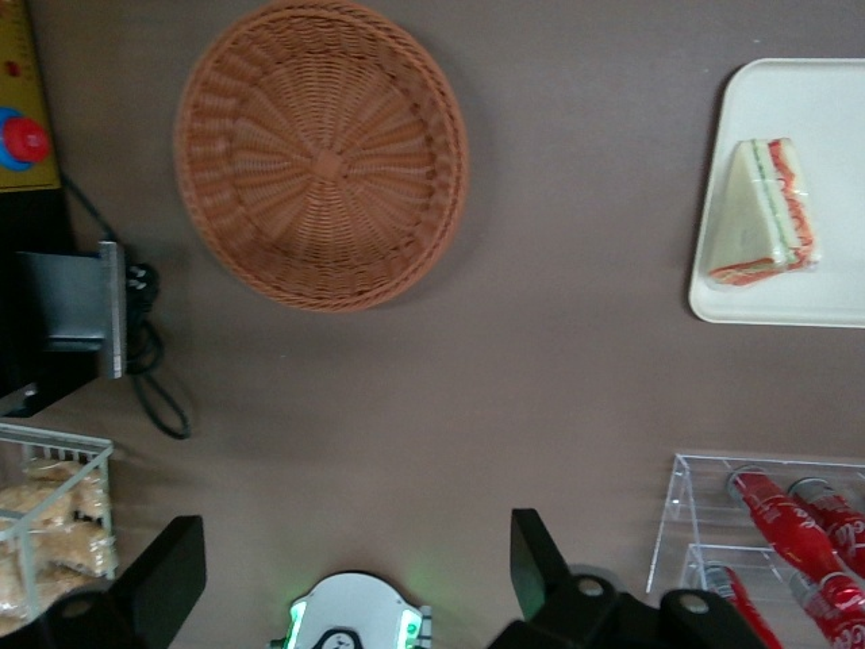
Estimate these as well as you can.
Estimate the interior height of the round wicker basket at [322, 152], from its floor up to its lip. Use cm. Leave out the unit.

4.7

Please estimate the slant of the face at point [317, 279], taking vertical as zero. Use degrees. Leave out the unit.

44

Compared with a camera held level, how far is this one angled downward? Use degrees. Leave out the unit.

71

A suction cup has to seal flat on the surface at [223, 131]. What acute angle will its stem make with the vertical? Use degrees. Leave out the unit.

47

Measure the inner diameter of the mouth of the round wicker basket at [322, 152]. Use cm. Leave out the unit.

27.6

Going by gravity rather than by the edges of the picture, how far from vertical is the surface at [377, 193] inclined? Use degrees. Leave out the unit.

87

